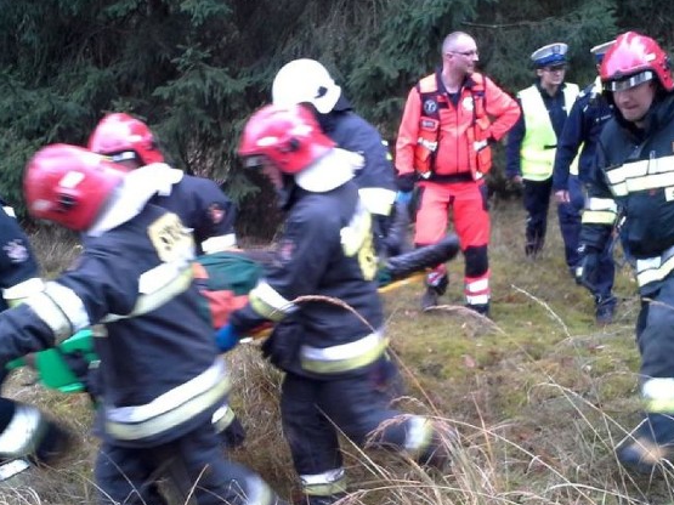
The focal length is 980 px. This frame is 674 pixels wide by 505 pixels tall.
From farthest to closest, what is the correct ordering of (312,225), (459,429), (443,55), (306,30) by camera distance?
(306,30) → (443,55) → (459,429) → (312,225)

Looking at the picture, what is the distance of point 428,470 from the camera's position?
4020 millimetres

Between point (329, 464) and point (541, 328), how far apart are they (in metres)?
3.01

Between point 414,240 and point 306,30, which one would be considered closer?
point 414,240

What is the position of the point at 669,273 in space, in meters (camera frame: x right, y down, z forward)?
(1.44, 0.09, 4.29)

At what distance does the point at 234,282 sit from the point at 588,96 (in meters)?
3.48

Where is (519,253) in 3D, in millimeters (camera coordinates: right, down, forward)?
(1590, 6, 8611)

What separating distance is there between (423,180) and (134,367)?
12.5ft

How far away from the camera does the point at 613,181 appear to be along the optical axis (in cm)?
446

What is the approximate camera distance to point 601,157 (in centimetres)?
457

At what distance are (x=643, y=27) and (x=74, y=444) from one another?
1706 centimetres

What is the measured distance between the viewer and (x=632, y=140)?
438 cm

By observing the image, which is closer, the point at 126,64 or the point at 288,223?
the point at 288,223

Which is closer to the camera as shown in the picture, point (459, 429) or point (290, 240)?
point (290, 240)

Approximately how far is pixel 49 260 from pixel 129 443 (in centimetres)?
598

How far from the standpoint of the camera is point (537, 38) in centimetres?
901

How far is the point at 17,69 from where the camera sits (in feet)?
30.9

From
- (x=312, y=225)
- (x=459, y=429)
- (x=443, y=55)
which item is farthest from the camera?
(x=443, y=55)

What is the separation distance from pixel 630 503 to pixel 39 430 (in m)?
2.46

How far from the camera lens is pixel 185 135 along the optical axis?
29.7 ft

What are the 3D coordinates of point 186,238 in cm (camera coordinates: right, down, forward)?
(-54, -5, 350)

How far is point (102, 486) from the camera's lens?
3.74m

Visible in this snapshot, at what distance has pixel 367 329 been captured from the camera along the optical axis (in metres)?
3.93
